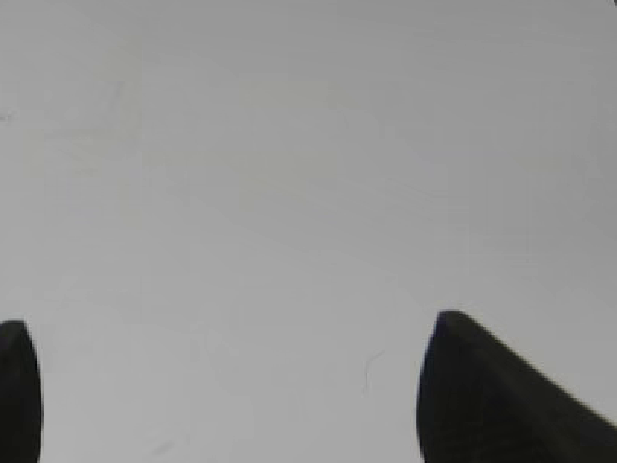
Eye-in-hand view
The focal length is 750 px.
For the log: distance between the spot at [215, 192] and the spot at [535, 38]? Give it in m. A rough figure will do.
Roughly 0.24 meters.

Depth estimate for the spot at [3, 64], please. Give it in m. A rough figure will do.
About 0.45 meters from the camera.

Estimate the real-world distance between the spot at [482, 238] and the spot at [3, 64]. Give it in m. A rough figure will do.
They're about 0.30 meters apart.

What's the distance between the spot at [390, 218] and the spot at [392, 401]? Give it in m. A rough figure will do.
They're about 0.10 meters apart.

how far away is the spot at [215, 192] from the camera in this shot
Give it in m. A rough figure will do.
About 0.41 meters from the camera.

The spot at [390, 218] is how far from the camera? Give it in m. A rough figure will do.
About 0.41 meters.

